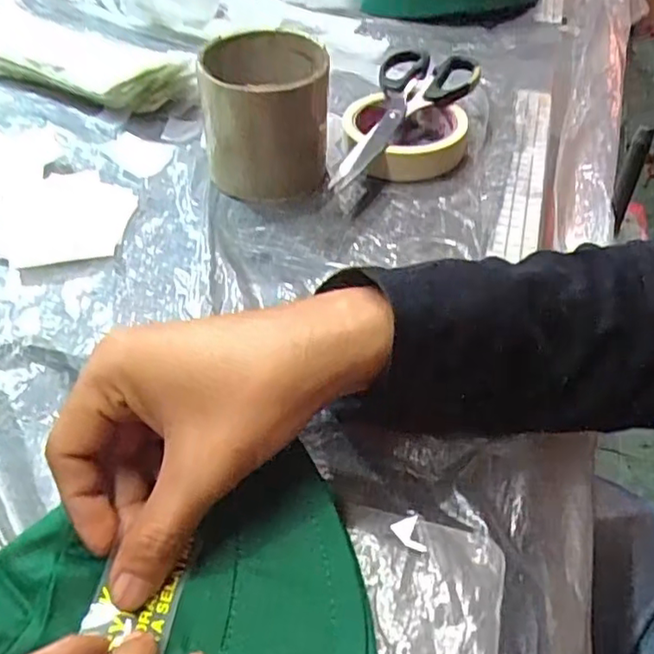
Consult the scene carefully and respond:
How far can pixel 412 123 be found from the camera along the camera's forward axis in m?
0.498

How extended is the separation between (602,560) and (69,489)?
1.241 ft

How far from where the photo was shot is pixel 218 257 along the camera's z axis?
0.398 metres

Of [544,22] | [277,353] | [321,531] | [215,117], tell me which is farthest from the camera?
[544,22]

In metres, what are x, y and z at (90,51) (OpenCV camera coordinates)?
(-0.233, -0.272, 0.609)

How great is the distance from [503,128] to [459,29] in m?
0.198

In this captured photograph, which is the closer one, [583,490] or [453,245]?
[583,490]

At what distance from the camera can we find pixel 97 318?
0.370m

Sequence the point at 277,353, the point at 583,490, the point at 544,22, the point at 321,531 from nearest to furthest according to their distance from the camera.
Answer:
1. the point at 277,353
2. the point at 321,531
3. the point at 583,490
4. the point at 544,22

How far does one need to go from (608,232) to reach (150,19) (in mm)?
513

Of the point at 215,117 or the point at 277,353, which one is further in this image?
the point at 215,117

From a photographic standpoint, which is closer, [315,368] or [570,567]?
[315,368]

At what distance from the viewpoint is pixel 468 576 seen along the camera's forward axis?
25.9cm

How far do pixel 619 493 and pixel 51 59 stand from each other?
2.184 feet

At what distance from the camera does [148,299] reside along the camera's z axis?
1.251ft

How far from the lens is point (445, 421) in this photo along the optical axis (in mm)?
306

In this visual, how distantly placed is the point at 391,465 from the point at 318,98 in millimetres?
262

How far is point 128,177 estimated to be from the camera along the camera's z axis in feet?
1.538

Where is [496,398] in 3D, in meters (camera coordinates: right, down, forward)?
(0.081, 0.035, 0.298)

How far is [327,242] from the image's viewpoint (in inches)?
16.48

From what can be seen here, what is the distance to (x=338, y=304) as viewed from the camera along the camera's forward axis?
25.4 centimetres

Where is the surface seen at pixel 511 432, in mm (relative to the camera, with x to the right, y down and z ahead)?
(91, 52, 307)

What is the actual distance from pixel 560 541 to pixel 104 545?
20.1cm
